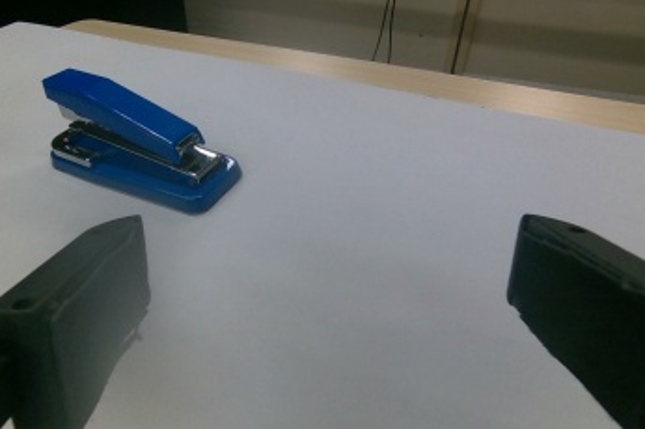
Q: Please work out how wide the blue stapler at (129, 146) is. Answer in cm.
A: It measures about 6 cm.
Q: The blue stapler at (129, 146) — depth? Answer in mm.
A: Roughly 250 mm from the viewpoint.
